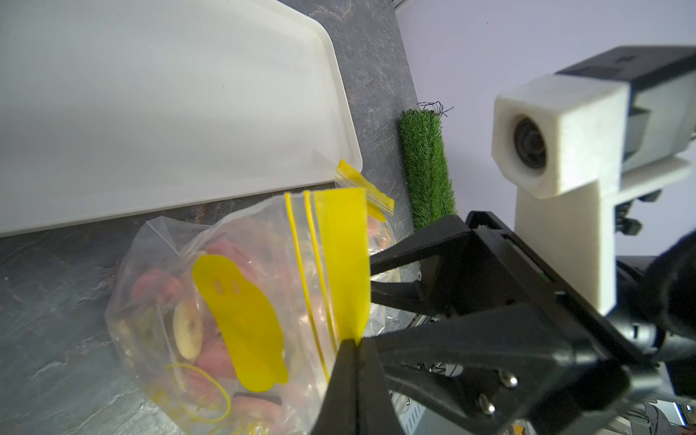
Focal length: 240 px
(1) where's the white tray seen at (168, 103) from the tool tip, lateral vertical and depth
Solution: For the tool tip to get to the white tray, move it 16.4 cm to the left, 7.3 cm up and 17.6 cm forward.
